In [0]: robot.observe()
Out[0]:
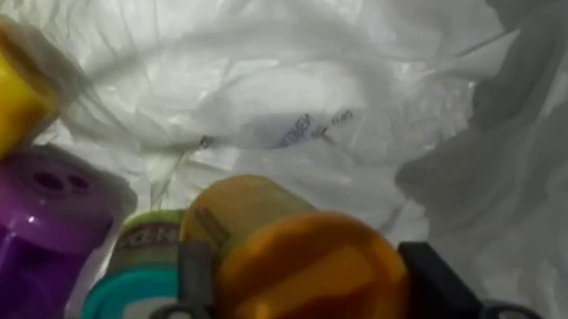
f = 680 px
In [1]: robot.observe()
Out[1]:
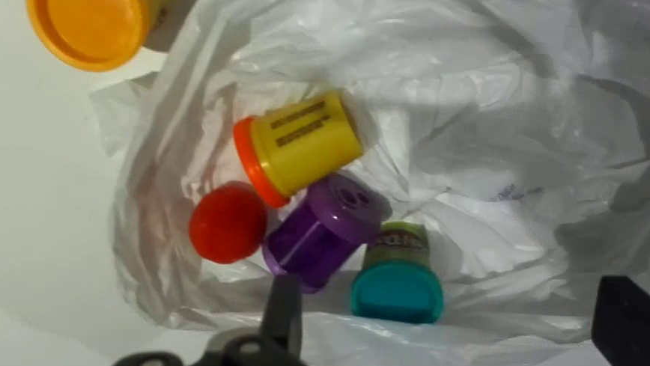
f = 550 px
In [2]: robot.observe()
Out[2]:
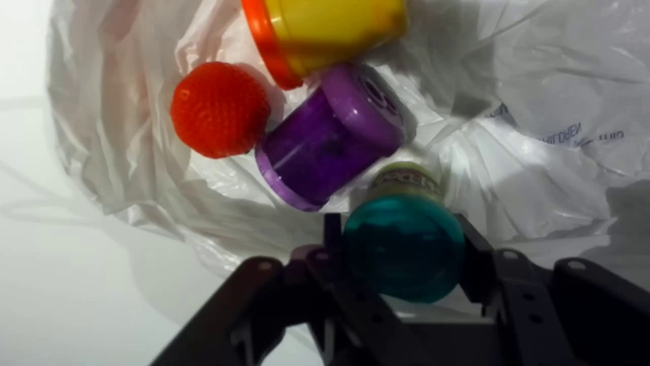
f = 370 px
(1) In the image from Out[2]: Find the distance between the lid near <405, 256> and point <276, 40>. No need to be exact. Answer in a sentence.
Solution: It's about 9 cm.
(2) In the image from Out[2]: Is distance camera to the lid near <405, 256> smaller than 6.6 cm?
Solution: No
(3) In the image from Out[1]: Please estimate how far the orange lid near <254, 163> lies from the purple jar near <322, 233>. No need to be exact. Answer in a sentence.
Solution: It comes to 6 cm.
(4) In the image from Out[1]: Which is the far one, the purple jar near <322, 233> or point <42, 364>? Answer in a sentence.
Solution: I'd go with point <42, 364>.
